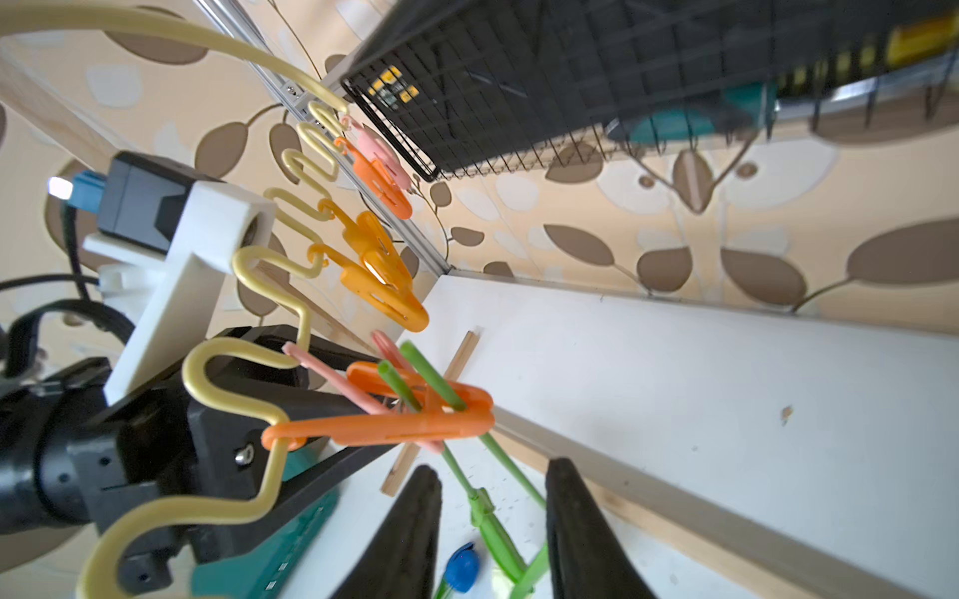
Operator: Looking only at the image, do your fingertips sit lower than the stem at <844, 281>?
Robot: Yes.
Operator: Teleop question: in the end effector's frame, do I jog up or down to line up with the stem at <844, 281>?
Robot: Shift down.
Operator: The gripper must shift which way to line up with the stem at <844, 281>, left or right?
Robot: The answer is right.
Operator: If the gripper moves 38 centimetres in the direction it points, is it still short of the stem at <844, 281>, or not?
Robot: no
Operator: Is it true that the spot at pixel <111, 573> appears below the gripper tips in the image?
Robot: Yes.
